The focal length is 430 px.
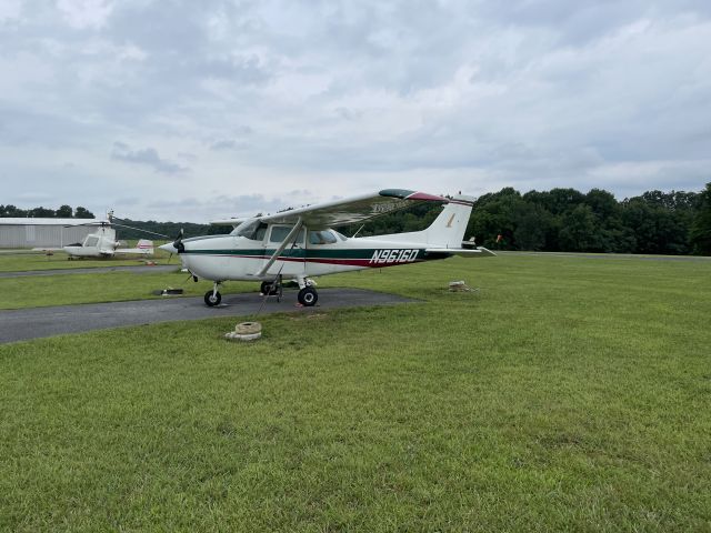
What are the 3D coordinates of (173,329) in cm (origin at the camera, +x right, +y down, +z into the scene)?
(-327, 113, 776)

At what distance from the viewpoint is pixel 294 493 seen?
279 centimetres

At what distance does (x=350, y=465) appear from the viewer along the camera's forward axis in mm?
3105

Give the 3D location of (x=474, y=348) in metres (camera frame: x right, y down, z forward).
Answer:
(1.80, 1.23, 6.50)

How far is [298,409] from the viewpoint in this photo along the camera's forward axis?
13.7 feet

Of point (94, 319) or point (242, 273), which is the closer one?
point (94, 319)

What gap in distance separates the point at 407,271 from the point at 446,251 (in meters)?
8.70

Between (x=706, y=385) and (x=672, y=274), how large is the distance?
1909 centimetres

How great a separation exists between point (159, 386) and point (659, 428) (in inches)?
194

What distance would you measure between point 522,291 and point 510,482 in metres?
11.4

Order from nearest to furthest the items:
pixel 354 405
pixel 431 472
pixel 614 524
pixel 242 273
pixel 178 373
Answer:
1. pixel 614 524
2. pixel 431 472
3. pixel 354 405
4. pixel 178 373
5. pixel 242 273

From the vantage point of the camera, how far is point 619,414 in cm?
404

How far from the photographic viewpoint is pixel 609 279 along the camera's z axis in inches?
707

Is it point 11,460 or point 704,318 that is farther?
point 704,318

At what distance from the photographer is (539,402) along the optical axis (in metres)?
4.34

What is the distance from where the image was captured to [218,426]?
149 inches

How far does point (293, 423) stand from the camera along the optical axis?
12.6ft

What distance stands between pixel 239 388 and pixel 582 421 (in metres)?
3.45

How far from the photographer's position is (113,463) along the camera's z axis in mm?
3156

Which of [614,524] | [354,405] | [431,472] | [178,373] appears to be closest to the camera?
[614,524]

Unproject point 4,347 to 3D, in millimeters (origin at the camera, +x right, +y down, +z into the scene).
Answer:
(-5196, 1194, 6387)

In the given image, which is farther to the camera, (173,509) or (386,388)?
(386,388)

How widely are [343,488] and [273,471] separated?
53 cm
